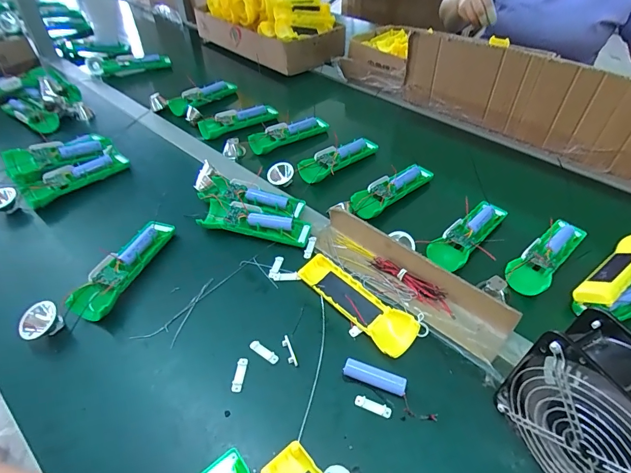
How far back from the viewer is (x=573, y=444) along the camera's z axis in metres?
0.31

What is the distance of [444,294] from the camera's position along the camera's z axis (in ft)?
1.59

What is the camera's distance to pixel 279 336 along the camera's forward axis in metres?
0.46

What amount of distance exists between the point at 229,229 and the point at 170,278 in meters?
0.11

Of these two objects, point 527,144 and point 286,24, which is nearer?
point 527,144

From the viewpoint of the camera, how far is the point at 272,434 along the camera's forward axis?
15.23 inches

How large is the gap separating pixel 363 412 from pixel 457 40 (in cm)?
71.0

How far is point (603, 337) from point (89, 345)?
533 mm

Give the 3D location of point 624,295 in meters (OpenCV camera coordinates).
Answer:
(0.379, 0.072, 0.474)

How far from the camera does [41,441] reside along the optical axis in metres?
0.38

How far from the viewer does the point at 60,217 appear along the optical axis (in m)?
0.65

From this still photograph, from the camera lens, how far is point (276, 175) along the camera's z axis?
26.59 inches

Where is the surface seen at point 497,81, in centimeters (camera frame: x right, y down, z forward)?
(35.1, -30.0, 74.3)

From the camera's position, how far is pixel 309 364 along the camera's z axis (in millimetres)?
437

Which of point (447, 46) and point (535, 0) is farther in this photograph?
point (535, 0)

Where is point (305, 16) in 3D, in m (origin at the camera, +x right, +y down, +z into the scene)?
(-0.027, -0.583, 1.020)

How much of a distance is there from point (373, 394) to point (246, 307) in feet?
0.63

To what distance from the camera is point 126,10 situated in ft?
6.62

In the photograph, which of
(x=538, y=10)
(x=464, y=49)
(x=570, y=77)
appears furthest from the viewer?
(x=538, y=10)

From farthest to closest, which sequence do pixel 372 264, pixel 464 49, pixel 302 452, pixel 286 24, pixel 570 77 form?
pixel 286 24, pixel 464 49, pixel 570 77, pixel 372 264, pixel 302 452

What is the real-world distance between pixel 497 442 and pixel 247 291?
33.0 centimetres

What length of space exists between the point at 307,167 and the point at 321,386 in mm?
393

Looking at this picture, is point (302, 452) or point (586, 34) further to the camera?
point (586, 34)
